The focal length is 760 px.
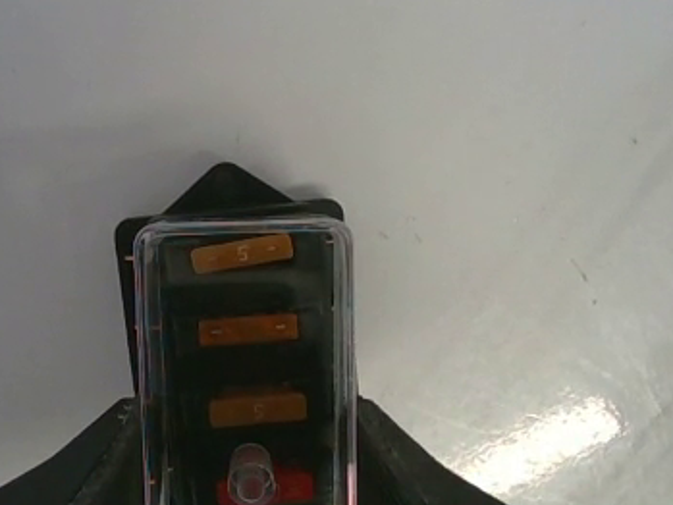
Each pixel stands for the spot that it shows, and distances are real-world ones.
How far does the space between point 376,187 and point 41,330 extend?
0.09 metres

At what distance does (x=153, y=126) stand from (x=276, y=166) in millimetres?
30

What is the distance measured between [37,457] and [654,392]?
159mm

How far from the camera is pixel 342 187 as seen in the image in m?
0.18

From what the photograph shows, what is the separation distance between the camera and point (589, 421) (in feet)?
0.66

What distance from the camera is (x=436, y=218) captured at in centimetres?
19.0

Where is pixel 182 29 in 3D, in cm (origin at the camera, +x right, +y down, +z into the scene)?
(-3.6, -5.1, 17.5)

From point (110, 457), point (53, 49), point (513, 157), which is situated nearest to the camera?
point (110, 457)

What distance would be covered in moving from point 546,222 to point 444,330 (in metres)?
0.04

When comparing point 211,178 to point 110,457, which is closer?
point 110,457

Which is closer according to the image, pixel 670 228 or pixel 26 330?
pixel 26 330

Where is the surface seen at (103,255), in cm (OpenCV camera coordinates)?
(-5.6, 0.1, 17.5)

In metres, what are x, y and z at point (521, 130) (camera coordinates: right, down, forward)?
(0.044, -0.029, 0.193)

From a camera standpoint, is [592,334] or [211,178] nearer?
[211,178]

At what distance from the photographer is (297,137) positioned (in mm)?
182

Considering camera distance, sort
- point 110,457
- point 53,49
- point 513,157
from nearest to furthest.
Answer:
point 110,457
point 53,49
point 513,157

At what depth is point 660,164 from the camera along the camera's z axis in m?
0.20

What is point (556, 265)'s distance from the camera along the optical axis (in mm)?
197

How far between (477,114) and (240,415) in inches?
3.78

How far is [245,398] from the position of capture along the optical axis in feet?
0.46

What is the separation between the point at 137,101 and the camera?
0.573 ft

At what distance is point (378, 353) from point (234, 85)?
74 mm

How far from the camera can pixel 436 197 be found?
0.623 ft
